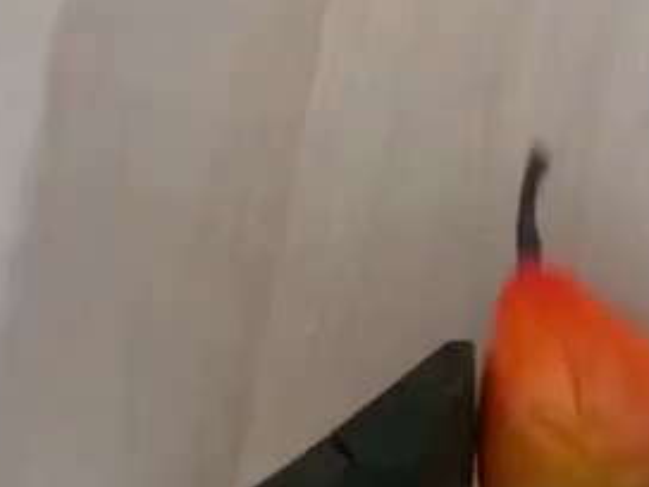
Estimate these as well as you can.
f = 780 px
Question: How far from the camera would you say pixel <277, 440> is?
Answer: 126 millimeters

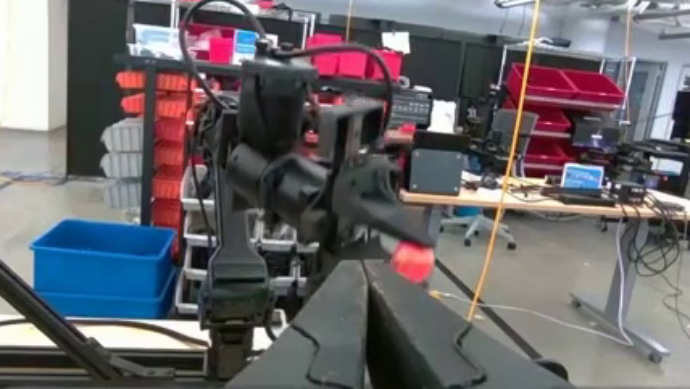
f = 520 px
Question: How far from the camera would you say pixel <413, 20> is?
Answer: 5343 millimeters

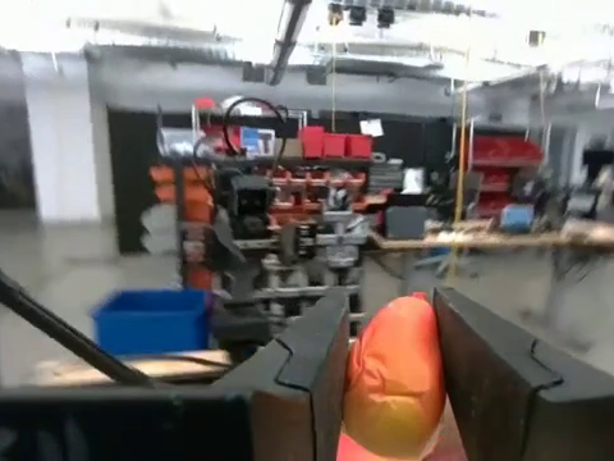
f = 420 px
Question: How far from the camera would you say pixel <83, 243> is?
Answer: 5182 millimeters

